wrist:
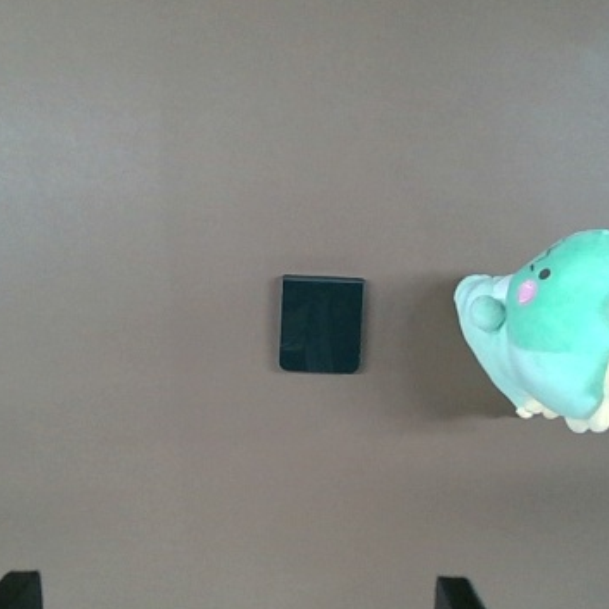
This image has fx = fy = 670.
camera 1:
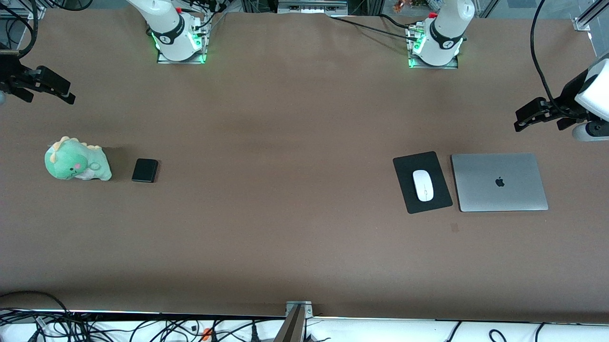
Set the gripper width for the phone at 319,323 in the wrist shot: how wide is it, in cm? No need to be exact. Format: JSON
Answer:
{"answer_cm": 7}
